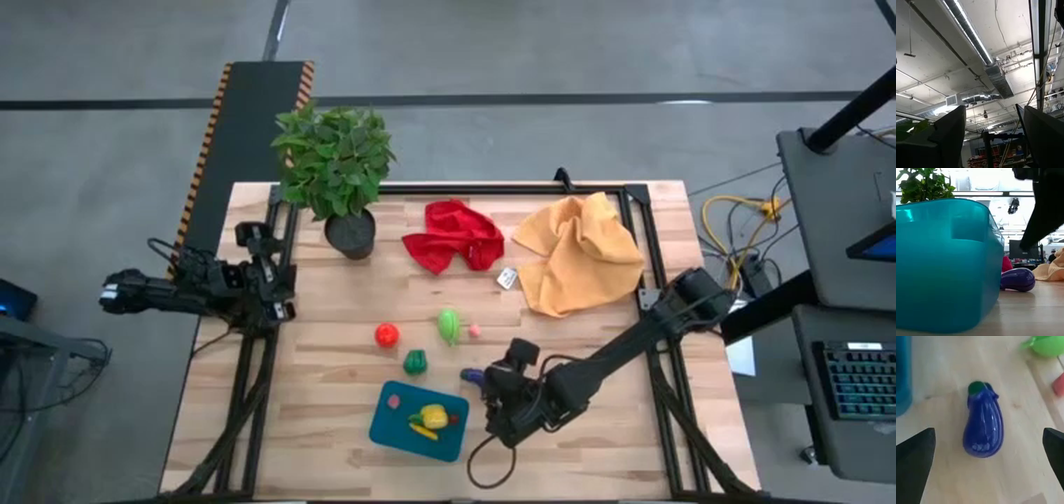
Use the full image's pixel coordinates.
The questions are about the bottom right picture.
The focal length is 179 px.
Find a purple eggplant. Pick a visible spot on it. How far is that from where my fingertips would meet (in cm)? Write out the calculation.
Where the fingertips would meet: pixel (994, 435), depth ≈ 10.9 cm
Purple eggplant: pixel (982, 427), depth ≈ 14.9 cm
Forward = object depth − fingertip depth = 14.9 − 10.9 = 4.0 cm
Right of the fingertips ≈ -0.6 cm
Down from the fingertips ≈ 0.0 cm
Total distance = √(forward² + right² + down²) = √(4.0² + (-0.6)² + 0.0²) = 4.0 cm
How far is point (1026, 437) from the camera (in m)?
0.183
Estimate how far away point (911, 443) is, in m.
0.083
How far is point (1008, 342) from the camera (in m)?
0.212
